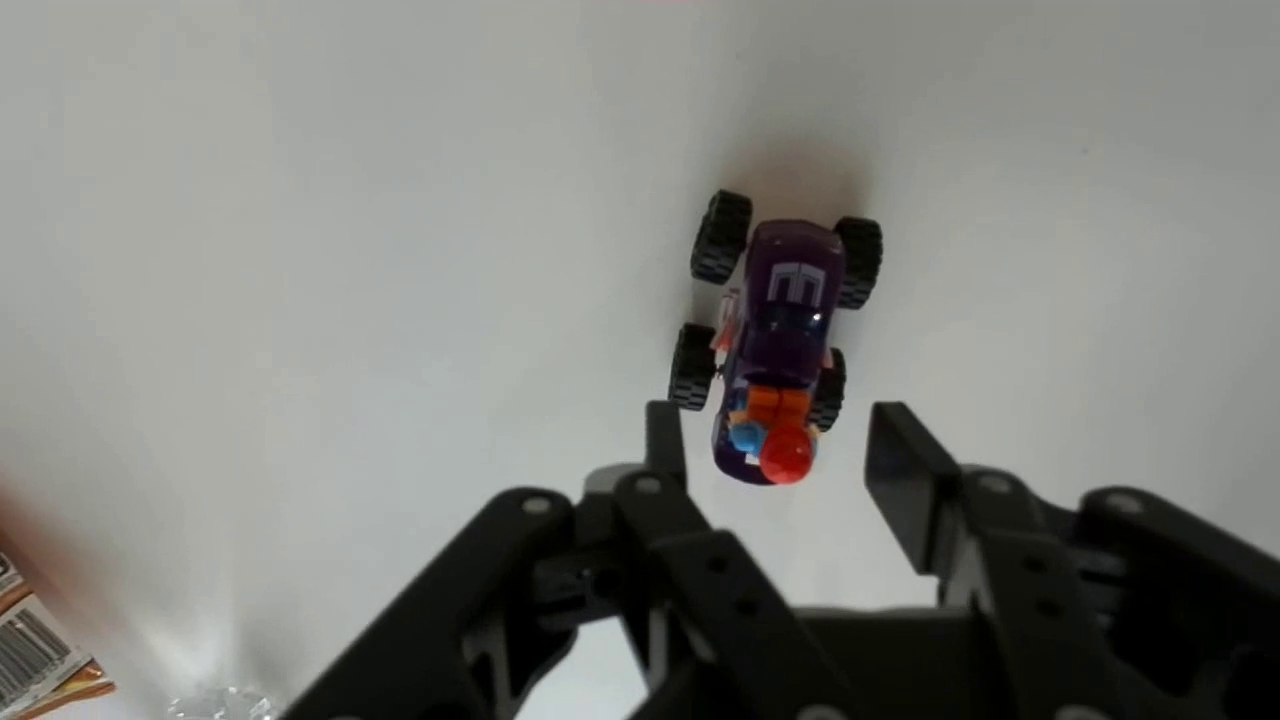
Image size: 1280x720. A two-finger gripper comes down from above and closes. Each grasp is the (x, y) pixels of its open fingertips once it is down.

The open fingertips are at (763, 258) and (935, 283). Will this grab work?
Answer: No

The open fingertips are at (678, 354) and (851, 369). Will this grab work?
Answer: Yes

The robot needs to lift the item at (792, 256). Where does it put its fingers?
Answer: [[682, 325], [851, 352]]

